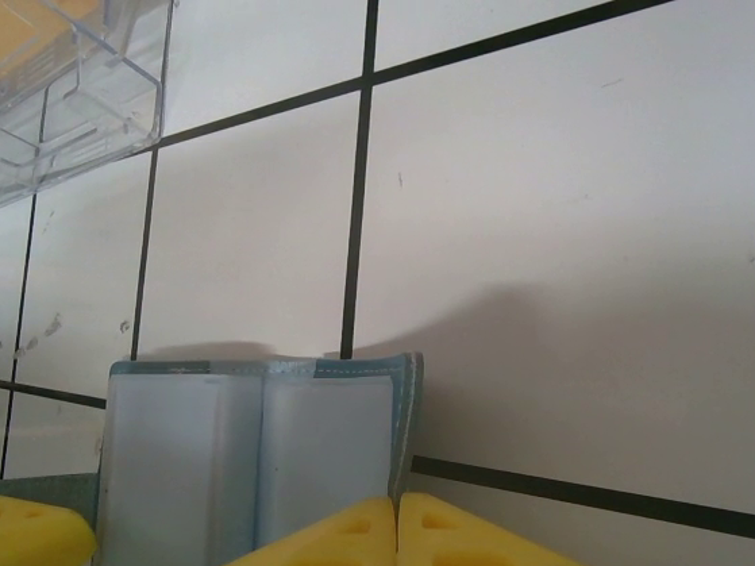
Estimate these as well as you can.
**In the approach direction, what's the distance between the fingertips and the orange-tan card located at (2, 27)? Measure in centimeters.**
16.0

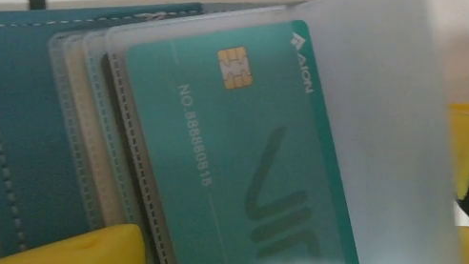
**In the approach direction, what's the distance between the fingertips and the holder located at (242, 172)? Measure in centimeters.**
2.0

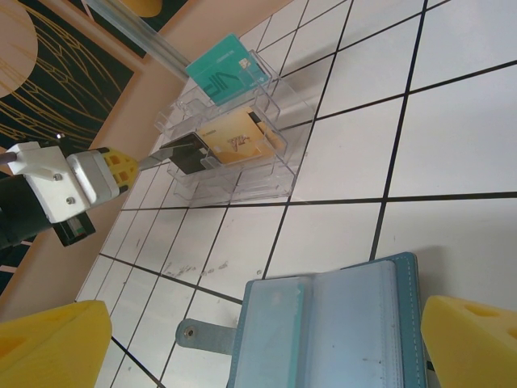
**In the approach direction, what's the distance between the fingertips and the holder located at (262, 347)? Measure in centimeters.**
9.3

